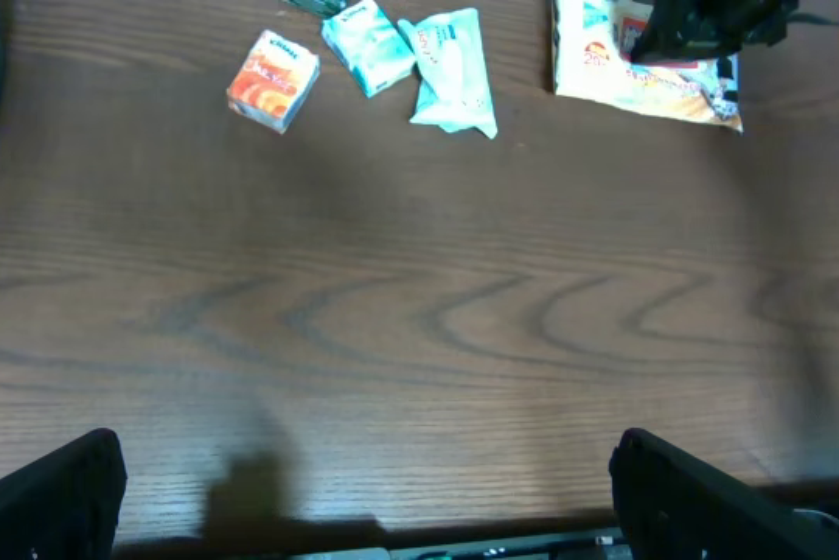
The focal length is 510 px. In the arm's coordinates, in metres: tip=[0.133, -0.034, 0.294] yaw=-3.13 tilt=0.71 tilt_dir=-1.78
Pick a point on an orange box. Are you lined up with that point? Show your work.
Orange box: at (281, 69)
Going straight down, the gripper lands at: (283, 416)
Gap right in the picture ≈ -0.016 m
Gap up in the picture ≈ 0.281 m
Picture right, in the arm's axes = (cos(yaw), sin(yaw)) = (cos(-3.13), sin(-3.13)) = (-1.000, -0.012)
Picture up, in the arm's axes = (-sin(yaw), cos(yaw)) = (0.012, -1.000)
Move = gap right · picture right + gap up · picture up = -0.016 · (-1.000, -0.012) + 0.281 · (0.012, -1.000) = (0.019, -0.281) m
Goal = tip + move = (0.133, -0.034) + (0.019, -0.281) = (0.152, -0.315) m
Distance to move = √(0.019² + (-0.281)²) = 0.282 m
Lined up (within 0.02 m)? 0.282 ≥ 0.02, so no
